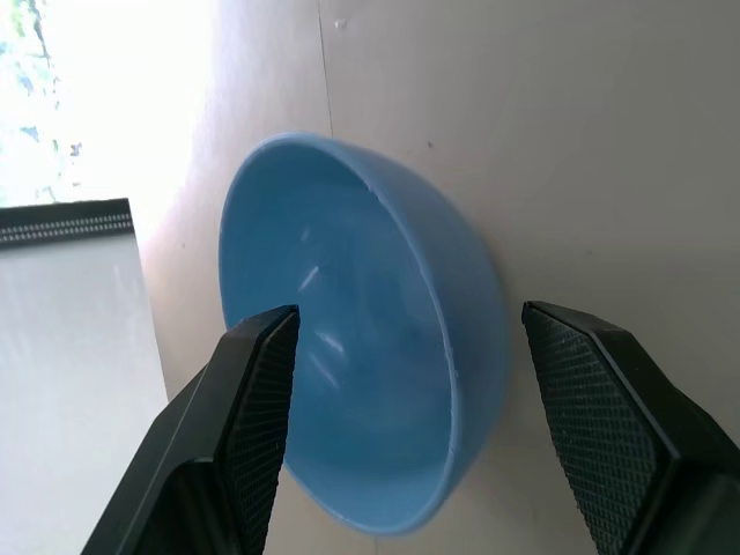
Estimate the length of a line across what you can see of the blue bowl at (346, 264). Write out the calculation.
Actual size ≈ 11.2 cm
Edge pixels: (291, 134), (446, 497)
Size in pixels = √((446 − 291)² + (497 − 134)²) = 395 px
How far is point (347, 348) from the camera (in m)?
0.190
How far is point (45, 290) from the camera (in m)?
0.837
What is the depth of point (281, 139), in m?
0.146
